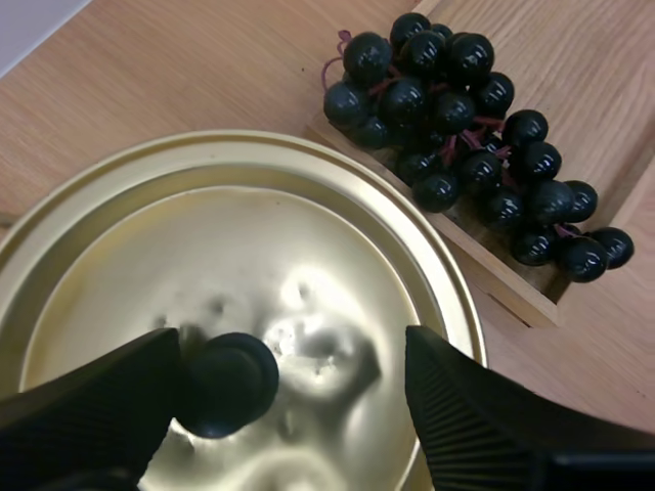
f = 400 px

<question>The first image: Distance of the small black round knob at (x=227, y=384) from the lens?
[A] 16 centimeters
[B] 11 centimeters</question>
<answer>[B]</answer>
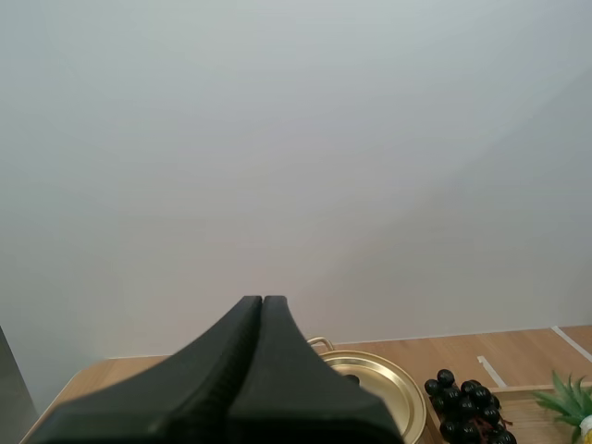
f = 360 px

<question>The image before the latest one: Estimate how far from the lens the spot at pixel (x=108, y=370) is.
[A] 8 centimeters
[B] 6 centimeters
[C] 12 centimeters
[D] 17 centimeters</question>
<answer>[A]</answer>
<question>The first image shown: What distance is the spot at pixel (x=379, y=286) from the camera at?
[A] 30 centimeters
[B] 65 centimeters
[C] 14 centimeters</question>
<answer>[C]</answer>
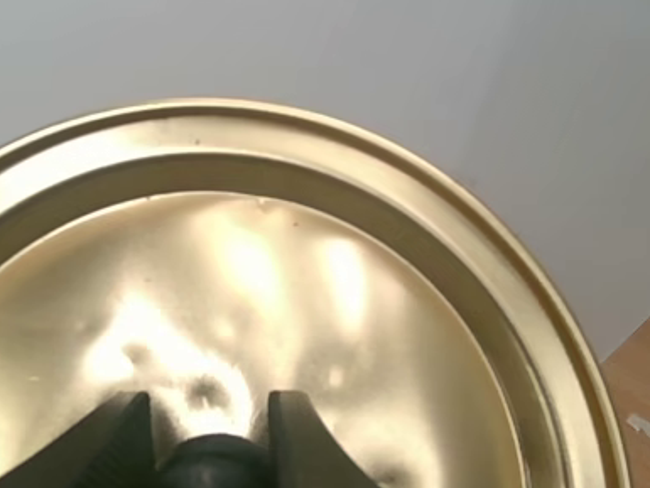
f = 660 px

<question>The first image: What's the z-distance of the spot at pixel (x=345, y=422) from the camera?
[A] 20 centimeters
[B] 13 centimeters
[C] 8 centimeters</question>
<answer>[B]</answer>
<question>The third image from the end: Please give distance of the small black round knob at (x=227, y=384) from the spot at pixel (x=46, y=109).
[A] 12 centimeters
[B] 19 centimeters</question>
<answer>[B]</answer>
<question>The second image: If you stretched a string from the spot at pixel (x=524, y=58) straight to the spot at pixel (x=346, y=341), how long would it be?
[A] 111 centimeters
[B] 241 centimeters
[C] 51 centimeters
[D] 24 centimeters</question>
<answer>[C]</answer>
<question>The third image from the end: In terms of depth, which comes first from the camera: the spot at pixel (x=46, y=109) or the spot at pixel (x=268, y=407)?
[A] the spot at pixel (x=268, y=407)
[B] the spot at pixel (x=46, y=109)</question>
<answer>[A]</answer>
